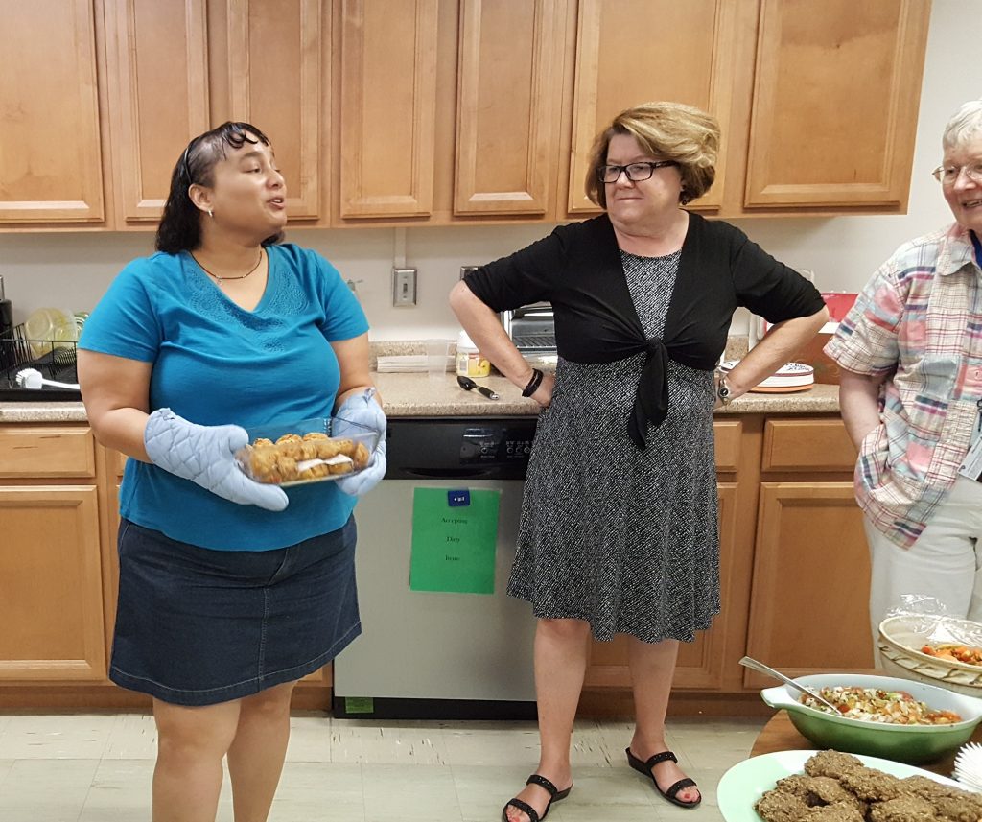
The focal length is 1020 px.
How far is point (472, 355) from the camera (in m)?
2.799
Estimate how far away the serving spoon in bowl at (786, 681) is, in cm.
113.3
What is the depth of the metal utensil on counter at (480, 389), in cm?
263.5
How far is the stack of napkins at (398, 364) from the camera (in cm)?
289.8
